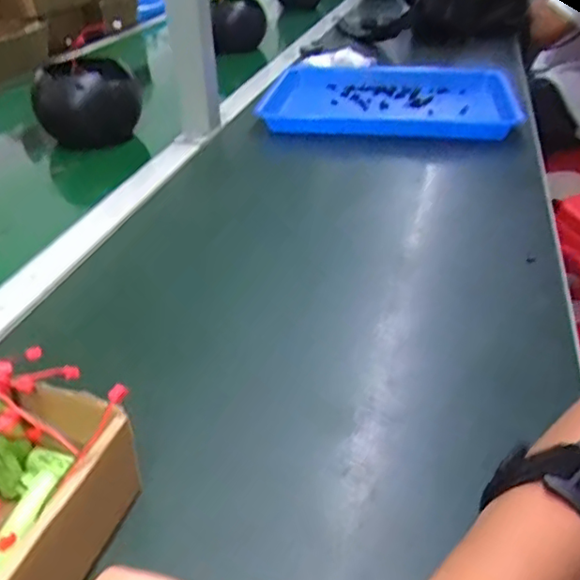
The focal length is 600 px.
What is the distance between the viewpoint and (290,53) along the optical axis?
1.206m

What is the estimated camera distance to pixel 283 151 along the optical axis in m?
0.815

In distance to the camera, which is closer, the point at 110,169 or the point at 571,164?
the point at 110,169

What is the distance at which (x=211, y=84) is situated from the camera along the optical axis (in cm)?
75.1

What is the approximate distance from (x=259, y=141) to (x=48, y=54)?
1.925 ft

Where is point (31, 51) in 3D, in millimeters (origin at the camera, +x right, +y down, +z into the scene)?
(-484, -447, 1128)

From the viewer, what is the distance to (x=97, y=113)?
74.9 cm

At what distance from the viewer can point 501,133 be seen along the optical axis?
0.734 meters

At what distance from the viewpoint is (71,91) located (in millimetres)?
723

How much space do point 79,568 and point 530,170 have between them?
61.8 centimetres

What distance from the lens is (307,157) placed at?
0.805 m

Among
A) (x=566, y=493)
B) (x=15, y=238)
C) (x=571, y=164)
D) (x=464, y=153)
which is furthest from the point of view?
(x=571, y=164)

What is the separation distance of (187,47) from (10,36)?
59.6cm

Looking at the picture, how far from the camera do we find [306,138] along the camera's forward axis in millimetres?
793

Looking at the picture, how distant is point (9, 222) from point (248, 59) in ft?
1.823

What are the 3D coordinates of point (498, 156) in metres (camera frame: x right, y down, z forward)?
(0.245, -0.157, 0.708)

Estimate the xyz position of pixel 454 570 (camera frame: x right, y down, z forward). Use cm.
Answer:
(6.1, 10.4, 22.4)

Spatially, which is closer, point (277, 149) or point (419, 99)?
point (277, 149)

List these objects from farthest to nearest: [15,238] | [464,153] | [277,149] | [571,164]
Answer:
[571,164], [15,238], [277,149], [464,153]

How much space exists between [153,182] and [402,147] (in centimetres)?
30.9

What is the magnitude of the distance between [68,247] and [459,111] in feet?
1.911

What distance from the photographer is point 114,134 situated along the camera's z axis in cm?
78.7

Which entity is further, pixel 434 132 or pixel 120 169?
pixel 120 169
